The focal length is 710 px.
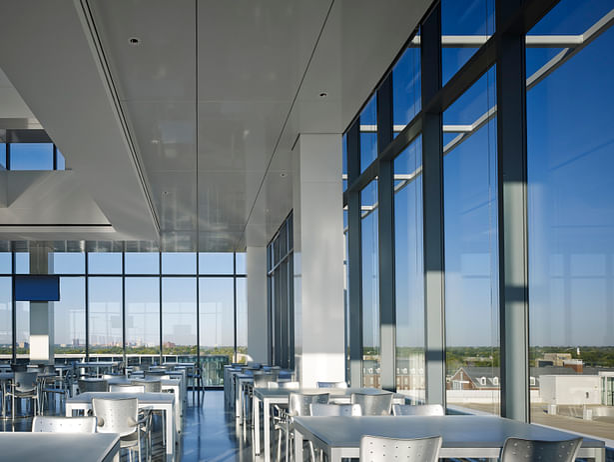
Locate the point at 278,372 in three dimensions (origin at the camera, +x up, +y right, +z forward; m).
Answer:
(-2.27, -0.46, 11.33)

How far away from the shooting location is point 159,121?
7.95m

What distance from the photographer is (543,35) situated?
13.8 feet

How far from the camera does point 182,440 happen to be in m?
9.05

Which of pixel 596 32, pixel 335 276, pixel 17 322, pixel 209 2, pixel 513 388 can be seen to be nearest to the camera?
pixel 596 32

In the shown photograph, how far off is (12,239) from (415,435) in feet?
39.7

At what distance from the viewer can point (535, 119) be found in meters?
4.29

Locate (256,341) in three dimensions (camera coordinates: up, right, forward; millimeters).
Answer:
(-2922, -1348, 18703)

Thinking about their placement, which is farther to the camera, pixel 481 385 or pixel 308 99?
pixel 308 99

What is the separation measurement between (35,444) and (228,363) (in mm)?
15477

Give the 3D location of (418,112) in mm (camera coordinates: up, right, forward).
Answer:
(1053, 995, 6285)

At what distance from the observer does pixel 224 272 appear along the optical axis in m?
19.5

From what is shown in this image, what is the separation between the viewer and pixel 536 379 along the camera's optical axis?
4.16 meters

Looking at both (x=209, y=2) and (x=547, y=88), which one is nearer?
(x=547, y=88)

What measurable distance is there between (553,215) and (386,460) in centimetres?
172

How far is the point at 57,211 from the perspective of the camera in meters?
12.4

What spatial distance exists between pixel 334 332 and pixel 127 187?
342 centimetres

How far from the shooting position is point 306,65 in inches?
254

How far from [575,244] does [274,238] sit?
536 inches

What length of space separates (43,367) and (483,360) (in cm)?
1148

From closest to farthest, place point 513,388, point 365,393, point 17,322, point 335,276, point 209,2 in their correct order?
point 513,388, point 209,2, point 365,393, point 335,276, point 17,322

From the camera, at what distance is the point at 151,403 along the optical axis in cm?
652

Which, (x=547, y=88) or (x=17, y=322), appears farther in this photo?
(x=17, y=322)
